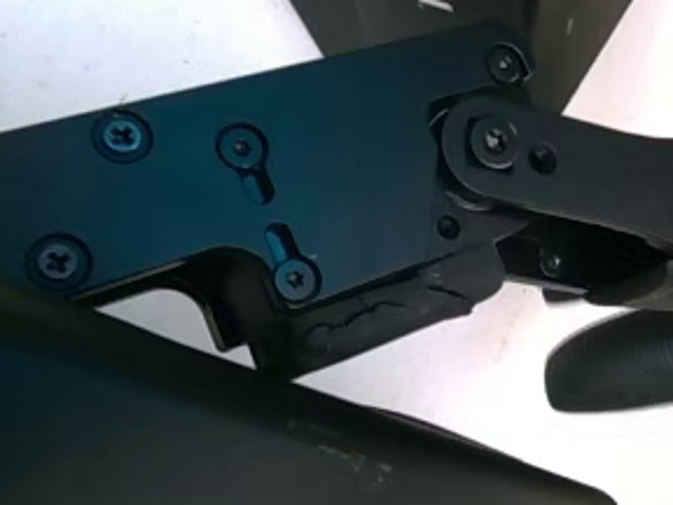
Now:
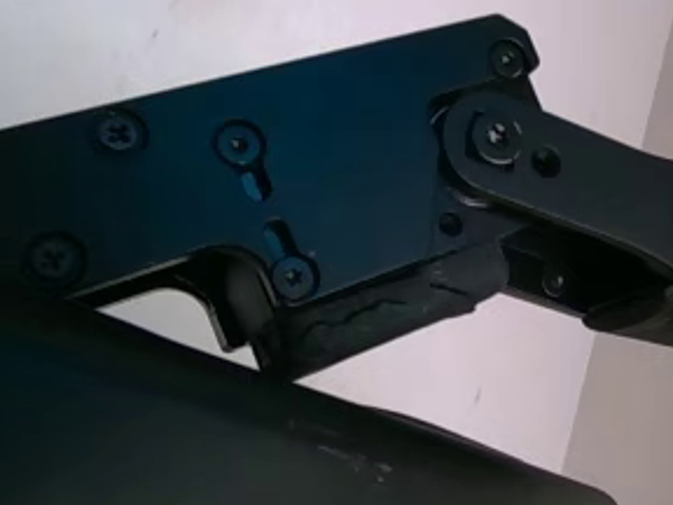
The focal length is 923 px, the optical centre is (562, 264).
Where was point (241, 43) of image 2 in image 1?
hidden
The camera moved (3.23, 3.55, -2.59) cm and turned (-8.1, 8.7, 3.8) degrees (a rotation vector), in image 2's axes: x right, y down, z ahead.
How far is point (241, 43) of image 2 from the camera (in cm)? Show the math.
Match in image 1: hidden, so can't triangulate
Depth ≈ 29.4 cm
